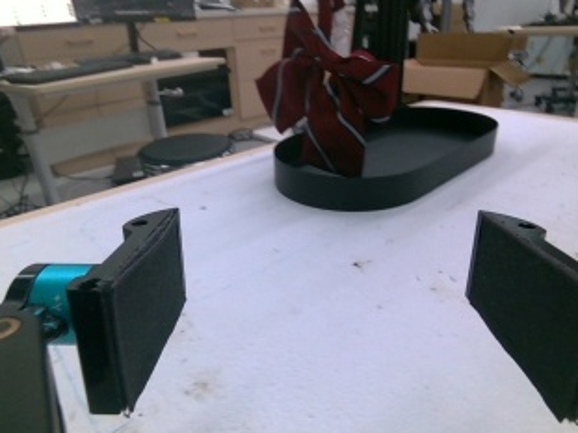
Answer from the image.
Give me the depth of the point at (39, 170).
1) 5.2 feet
2) 3.0 feet
1

Give me the depth of the point at (209, 64).
1) 3.2 feet
2) 5.5 feet
3) 1.9 feet
2

Give me the depth of the point at (231, 19).
1) 38.7 feet
2) 18.5 feet
3) 4.3 feet
4) 8.9 feet
4

Give me the depth of the point at (23, 104).
1) 4.9 feet
2) 7.1 feet
1

Give me the depth of the point at (274, 220).
1) 0.6 feet
2) 1.1 feet
2

Give me the depth of the point at (58, 58).
1) 24.5 feet
2) 13.0 feet
3) 3.7 feet
4) 6.9 feet
4

Depth estimate for the point at (4, 151), please.
1) 7.6 feet
2) 13.0 feet
1

